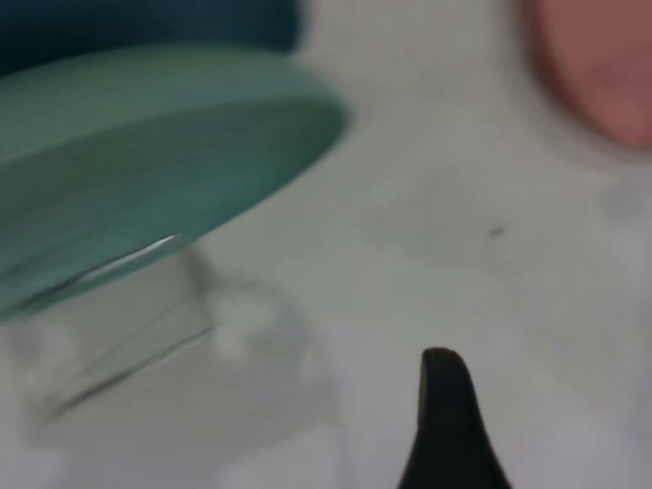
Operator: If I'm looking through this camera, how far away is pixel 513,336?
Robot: 0.387 m
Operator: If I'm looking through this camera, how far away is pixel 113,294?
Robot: 0.318 m
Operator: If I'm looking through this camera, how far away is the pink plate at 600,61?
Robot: 0.420 m
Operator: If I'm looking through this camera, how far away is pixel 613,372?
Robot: 0.407 m
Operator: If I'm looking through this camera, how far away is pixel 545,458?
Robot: 0.386 m
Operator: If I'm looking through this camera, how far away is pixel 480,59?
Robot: 0.396 m
